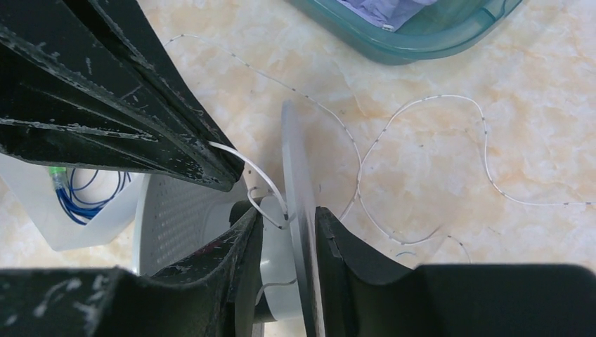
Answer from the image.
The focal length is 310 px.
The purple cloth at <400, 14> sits 25cm from the gripper's fingertips.
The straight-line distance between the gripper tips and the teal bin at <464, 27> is 21cm.
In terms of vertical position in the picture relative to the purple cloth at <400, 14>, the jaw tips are further down.
